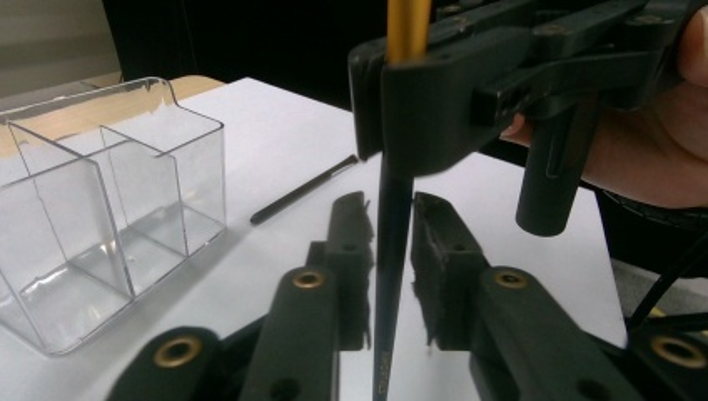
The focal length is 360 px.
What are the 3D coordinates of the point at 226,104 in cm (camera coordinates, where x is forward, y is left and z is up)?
(45.4, 16.1, 12.1)

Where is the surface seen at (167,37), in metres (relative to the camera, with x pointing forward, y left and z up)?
(1.113, 0.577, 0.505)

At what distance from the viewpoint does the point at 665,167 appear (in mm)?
156

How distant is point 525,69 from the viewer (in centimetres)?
7.9

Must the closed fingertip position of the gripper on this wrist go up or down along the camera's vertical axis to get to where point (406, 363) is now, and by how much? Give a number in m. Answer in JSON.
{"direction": "down", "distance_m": 0.088}

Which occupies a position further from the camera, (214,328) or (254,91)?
(254,91)

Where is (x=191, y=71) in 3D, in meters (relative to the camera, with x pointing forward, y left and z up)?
(1.175, 0.532, 0.423)

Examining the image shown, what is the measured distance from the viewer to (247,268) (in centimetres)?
24.9

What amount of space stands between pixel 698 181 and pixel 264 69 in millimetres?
1046

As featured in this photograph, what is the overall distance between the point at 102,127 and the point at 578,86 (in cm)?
23.8

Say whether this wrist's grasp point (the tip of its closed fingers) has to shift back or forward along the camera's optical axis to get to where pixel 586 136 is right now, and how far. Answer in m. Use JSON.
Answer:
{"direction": "forward", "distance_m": 0.026}

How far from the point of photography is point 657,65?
8.4cm

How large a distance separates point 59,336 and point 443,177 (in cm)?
33.6

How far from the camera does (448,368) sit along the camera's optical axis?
21.4 centimetres

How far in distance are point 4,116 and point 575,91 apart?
234 millimetres

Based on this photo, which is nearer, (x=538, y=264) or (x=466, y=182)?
(x=538, y=264)

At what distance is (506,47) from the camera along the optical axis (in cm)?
7.4

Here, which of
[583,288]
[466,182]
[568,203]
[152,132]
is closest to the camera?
[568,203]

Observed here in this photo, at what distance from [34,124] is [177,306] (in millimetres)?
122

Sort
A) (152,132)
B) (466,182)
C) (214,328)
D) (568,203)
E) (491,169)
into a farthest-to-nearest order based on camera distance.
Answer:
1. (491,169)
2. (466,182)
3. (152,132)
4. (214,328)
5. (568,203)

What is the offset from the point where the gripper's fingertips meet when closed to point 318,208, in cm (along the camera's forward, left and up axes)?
(20.3, 4.1, 0.1)

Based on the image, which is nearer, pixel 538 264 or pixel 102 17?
pixel 538 264

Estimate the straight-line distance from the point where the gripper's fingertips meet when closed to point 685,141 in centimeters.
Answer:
13.3

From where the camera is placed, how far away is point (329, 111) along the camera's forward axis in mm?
488

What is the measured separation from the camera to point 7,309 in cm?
18.0

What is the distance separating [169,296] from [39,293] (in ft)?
0.23

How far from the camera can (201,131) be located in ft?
0.78
